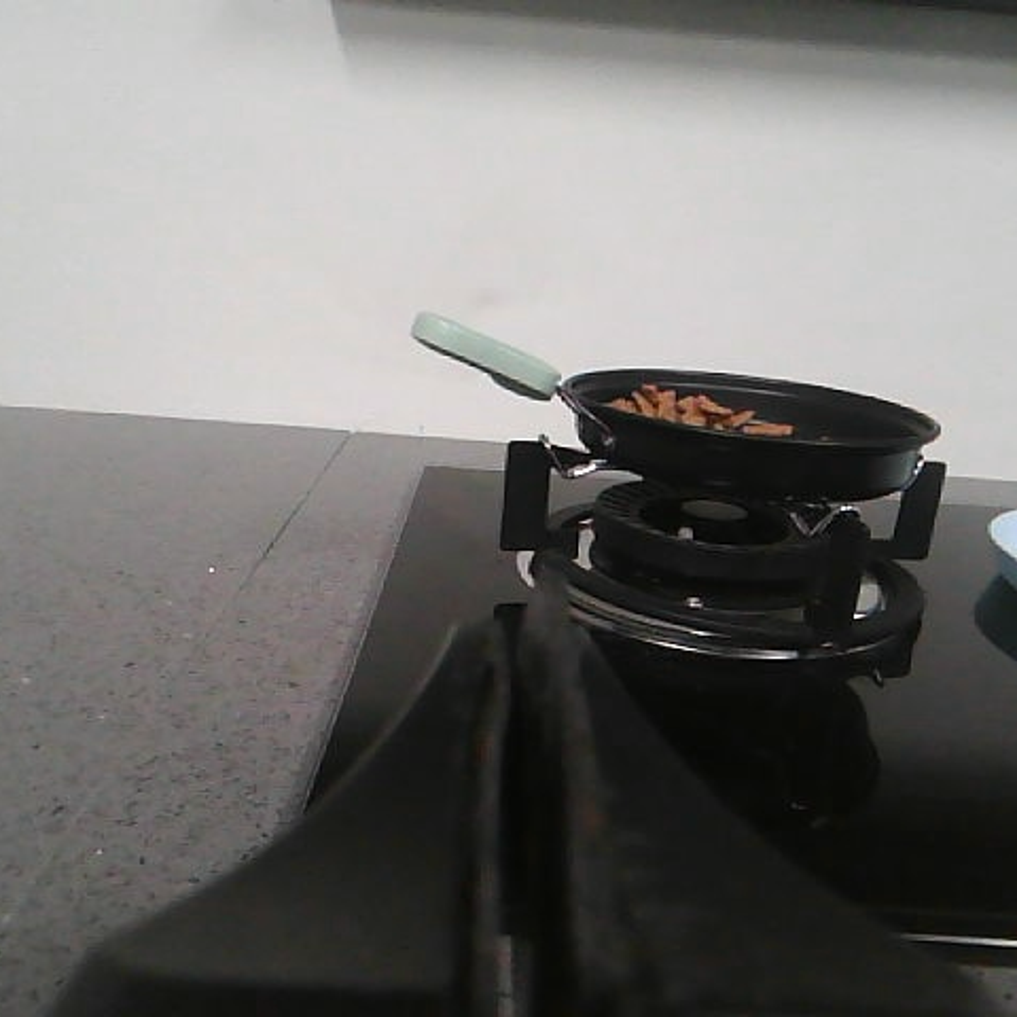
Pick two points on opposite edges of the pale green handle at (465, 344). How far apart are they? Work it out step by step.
Real span ≈ 6.4 cm
Edges: (416, 320), (558, 391)
Apparent span = √((558 − 416)² + (391 − 320)²) = 159 px
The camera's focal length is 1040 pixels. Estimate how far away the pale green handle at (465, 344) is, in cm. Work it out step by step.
Depth = focal length × real span / apparent span = 1040 × 6.4 / 159 = 41.9 cm
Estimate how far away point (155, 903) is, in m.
0.26
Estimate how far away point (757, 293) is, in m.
0.72
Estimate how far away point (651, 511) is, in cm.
46.3
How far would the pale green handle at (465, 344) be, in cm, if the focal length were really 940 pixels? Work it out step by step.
Depth = focal length × real span / apparent span = 940 × 6.4 / 159 = 37.8 cm
